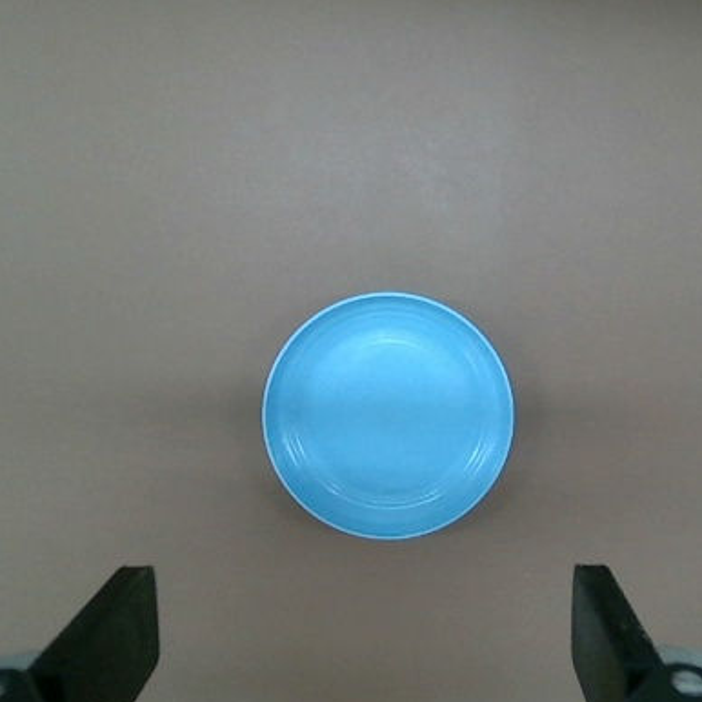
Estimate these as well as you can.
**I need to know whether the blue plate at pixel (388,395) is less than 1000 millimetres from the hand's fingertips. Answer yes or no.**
yes

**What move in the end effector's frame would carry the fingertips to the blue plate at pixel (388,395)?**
9 millimetres left, then 40 millimetres down, then 406 millimetres forward

